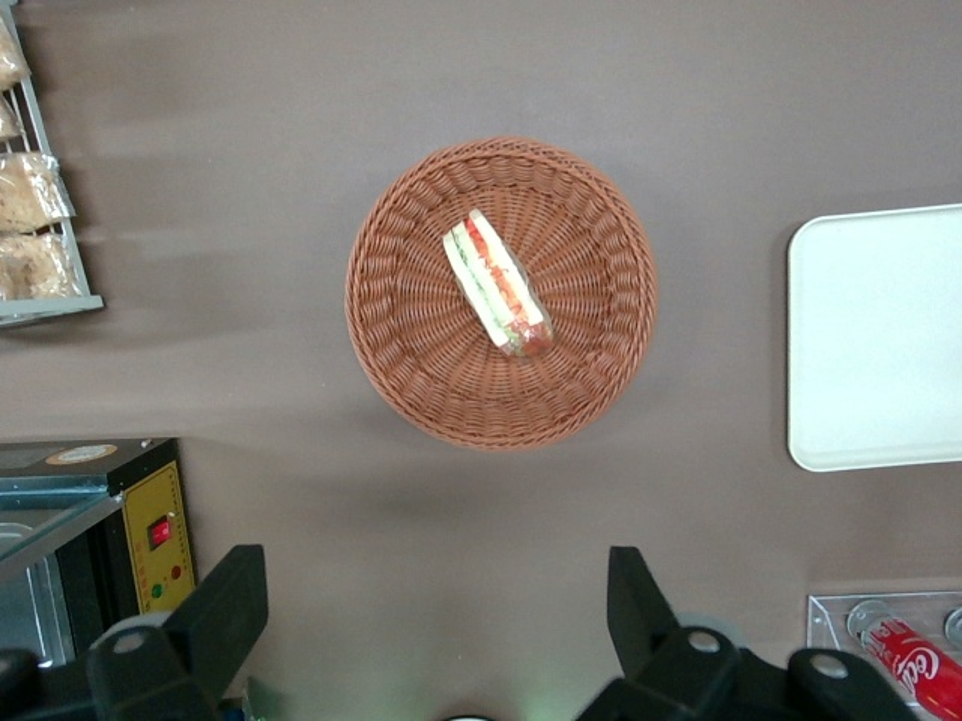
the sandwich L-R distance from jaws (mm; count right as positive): +25
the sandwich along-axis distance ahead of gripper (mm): 354
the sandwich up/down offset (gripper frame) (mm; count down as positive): -67
